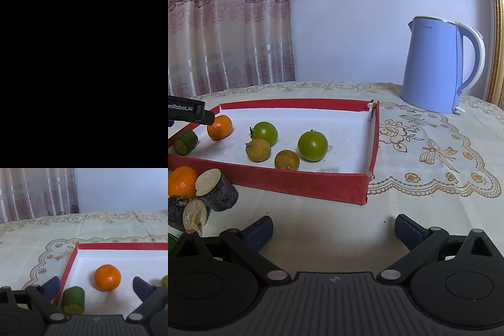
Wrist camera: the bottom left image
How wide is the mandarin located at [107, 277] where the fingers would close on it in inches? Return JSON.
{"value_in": 1.7}
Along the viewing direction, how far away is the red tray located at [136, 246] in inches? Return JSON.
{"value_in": 10.9}
